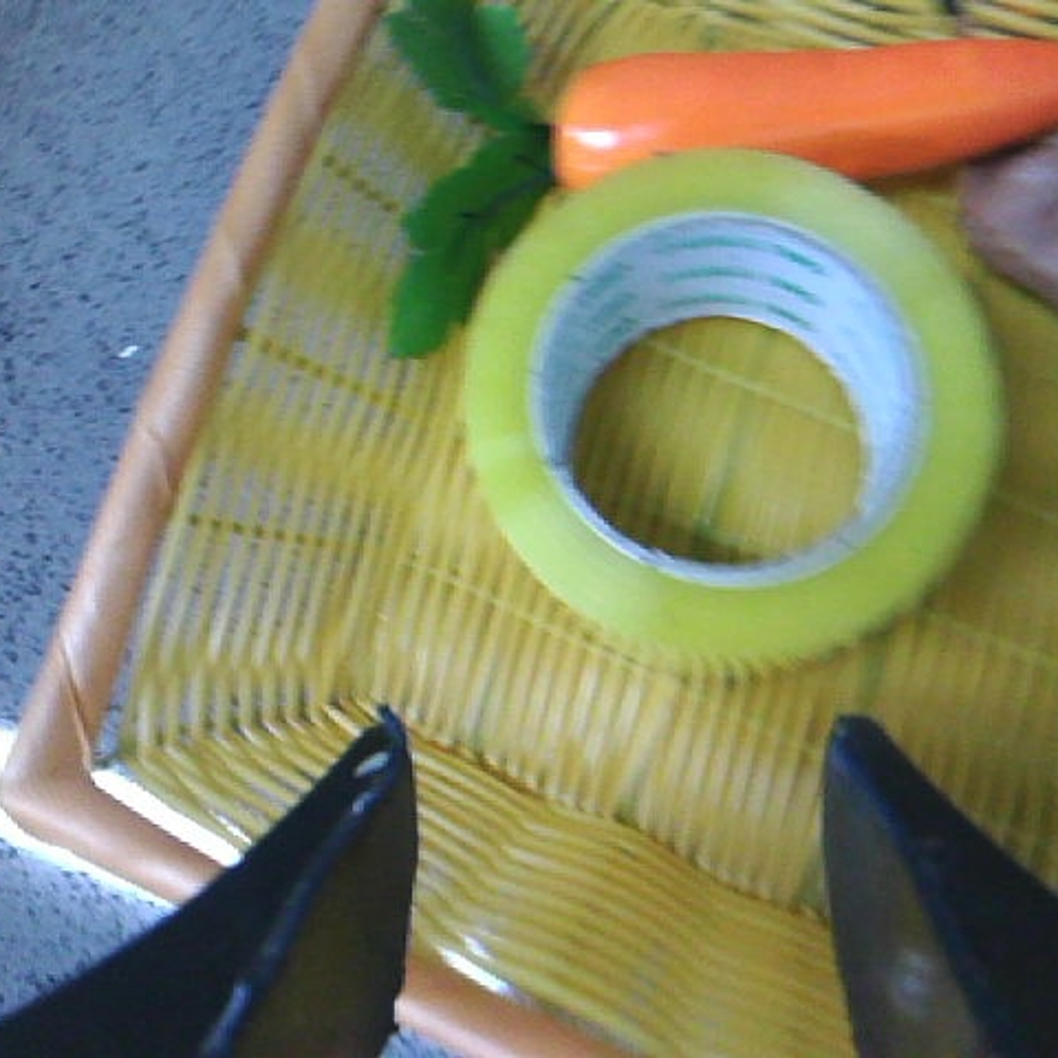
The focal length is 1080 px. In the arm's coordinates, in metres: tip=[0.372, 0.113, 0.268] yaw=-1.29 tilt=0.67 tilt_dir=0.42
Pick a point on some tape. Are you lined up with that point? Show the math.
Tape: at (768, 241)
Going straight down, the gripper lands at: (686, 819)
Error right in the image ≈ 0.028 m
Error up in the image ≈ 0.124 m
Image right, in the arm's axes = (cos(yaw), sin(yaw)) = (cos(-1.29), sin(-1.29)) = (0.277, -0.961)
Image up, in the arm's axes = (-sin(yaw), cos(yaw)) = (0.961, 0.277)
Move = error right × image right + error up × image up = 0.028 × (0.277, -0.961) + 0.124 × (0.961, 0.277) = (0.127, 0.007) m
New position = tip + move = (0.372, 0.113) + (0.127, 0.007) = (0.499, 0.120) m
Distance to move = √(0.127² + 0.007²) = 0.127 m
Lined up (within 0.02 m)? 0.127 ≥ 0.02, so no
